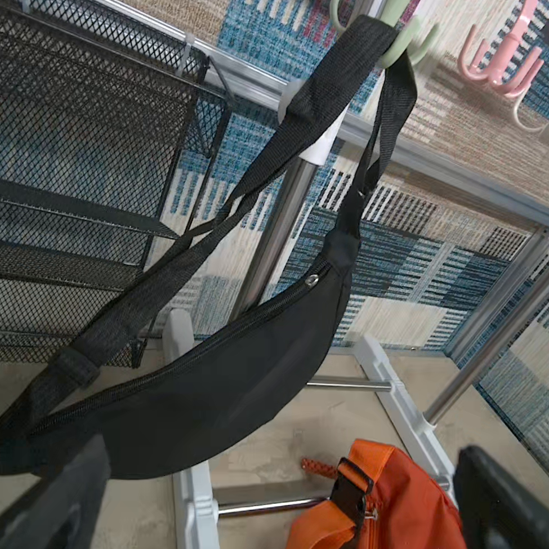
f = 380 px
The strap located at x=336, y=80 - right of the hand or not?
a: Yes
b: No
a
Does the TCP fall short of the strap located at x=336, y=80 after 10 cm along its heading?
a: No
b: Yes
b
Where does the strap located at x=336, y=80 lie vertically with respect to the gripper's line of approach, according to the wrist camera?
a: down 7.1 cm
b: up 7.1 cm
b
